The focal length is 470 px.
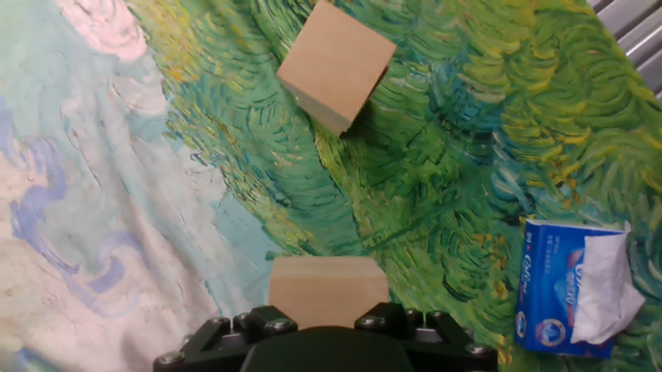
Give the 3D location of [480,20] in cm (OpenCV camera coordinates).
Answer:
(16.9, -18.7, 54.2)

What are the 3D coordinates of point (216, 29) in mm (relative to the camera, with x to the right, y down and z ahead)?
(-135, -175, 539)

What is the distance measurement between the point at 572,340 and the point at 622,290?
3.27 inches

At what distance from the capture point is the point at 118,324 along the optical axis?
21.35 inches

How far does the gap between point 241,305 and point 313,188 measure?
16.1 cm

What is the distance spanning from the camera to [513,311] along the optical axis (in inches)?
21.66

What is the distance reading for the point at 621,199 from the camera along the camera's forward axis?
0.55m

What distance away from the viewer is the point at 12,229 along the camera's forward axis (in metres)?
0.54

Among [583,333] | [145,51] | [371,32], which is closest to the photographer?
[371,32]

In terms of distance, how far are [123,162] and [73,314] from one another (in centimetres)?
18.5

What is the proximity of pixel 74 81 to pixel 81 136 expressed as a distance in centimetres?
6.5

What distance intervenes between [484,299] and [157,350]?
382 millimetres

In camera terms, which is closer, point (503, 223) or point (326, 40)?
point (326, 40)

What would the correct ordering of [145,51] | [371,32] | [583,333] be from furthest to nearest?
[145,51] → [583,333] → [371,32]

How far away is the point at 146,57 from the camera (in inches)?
21.27

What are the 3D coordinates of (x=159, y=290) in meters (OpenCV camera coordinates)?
(-0.202, 0.126, 0.542)

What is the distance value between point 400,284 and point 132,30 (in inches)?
16.83

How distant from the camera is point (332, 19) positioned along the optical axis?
0.31 m

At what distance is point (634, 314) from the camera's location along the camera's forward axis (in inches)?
20.30

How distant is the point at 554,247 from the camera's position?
1.656ft

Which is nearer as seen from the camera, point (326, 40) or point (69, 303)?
point (326, 40)

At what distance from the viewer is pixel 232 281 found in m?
0.55
